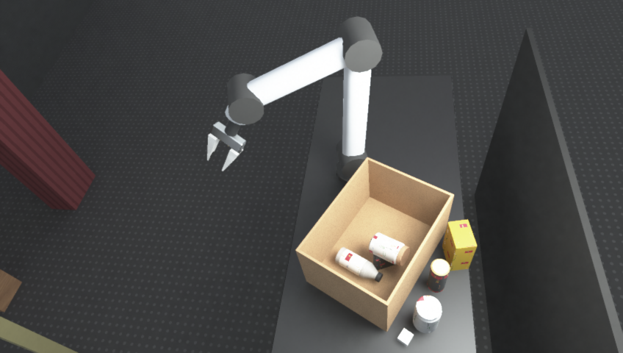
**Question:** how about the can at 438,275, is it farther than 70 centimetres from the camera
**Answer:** Yes

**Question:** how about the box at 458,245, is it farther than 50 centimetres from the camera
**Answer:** Yes

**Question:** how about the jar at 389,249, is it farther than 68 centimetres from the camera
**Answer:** Yes

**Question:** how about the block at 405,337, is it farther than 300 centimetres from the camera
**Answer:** No

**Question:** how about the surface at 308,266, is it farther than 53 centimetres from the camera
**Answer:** Yes

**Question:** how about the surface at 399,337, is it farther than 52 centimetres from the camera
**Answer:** Yes

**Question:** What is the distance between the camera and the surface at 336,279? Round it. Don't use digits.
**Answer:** One hundred sixteen centimetres

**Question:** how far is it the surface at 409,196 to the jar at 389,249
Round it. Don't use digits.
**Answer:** Twenty-two centimetres

